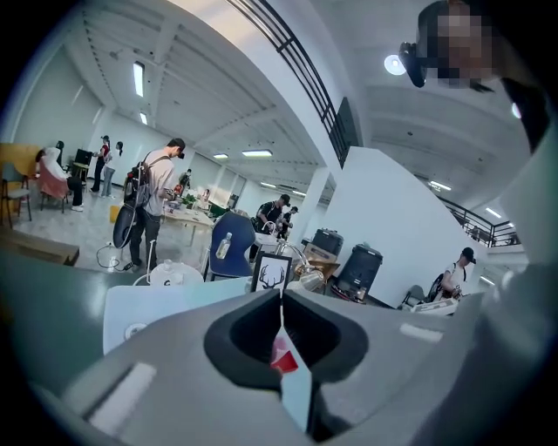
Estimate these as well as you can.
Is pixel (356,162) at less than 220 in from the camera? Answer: yes
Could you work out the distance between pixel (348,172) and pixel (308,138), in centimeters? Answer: 180.5 cm
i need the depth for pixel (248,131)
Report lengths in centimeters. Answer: 267.0 cm
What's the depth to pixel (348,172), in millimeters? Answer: 3095 mm
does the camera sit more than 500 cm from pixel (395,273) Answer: no
